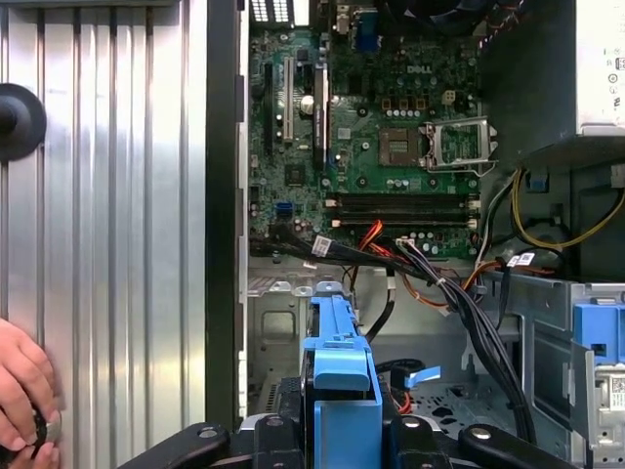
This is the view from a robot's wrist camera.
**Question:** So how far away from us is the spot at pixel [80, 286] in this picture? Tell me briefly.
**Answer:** The spot at pixel [80, 286] has a depth from the camera of 42.3 centimeters.

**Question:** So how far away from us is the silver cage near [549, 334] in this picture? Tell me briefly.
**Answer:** The silver cage near [549, 334] has a depth from the camera of 29.1 centimeters.

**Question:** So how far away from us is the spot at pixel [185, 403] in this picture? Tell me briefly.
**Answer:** The spot at pixel [185, 403] has a depth from the camera of 42.4 centimeters.

